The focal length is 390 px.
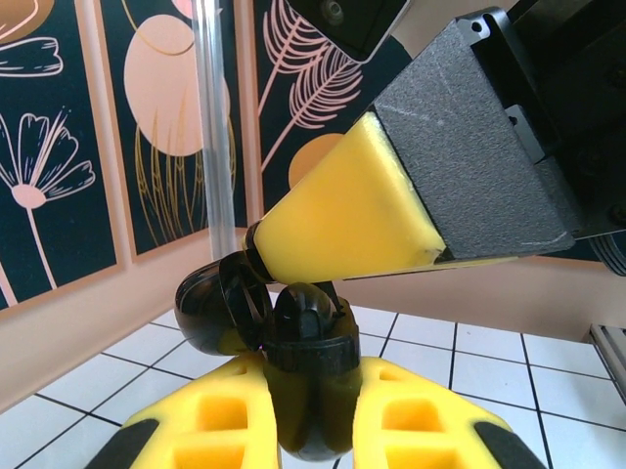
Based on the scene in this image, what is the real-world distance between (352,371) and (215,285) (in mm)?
33

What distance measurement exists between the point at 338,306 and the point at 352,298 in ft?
2.40

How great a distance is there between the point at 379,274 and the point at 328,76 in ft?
2.32

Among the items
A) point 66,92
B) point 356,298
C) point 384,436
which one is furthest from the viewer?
point 356,298

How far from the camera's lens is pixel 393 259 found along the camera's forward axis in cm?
7.8

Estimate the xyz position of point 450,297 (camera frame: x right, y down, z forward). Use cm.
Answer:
(26.3, 11.5, 72.8)

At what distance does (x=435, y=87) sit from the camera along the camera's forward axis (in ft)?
0.26

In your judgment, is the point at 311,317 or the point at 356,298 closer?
the point at 311,317

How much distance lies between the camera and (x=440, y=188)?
3.02 inches

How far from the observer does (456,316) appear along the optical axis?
732 millimetres

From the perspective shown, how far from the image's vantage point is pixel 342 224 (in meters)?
0.08

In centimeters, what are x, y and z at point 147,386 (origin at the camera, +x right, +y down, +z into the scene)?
(-21.7, 19.9, 51.0)

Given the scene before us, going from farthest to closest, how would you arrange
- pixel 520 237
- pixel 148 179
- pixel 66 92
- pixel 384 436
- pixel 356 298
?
1. pixel 356 298
2. pixel 148 179
3. pixel 66 92
4. pixel 520 237
5. pixel 384 436

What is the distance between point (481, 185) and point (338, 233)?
0.03 m

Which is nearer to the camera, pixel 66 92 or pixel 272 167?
pixel 66 92

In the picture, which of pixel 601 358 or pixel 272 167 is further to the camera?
pixel 272 167

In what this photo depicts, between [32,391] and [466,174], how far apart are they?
0.63 m

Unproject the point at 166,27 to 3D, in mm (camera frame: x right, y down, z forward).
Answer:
(-261, -378, 694)

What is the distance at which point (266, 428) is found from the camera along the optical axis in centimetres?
6.0

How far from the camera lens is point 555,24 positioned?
0.09 m

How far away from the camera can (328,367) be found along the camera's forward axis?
72mm

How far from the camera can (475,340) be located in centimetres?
60.5

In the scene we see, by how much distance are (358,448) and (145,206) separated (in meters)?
0.71
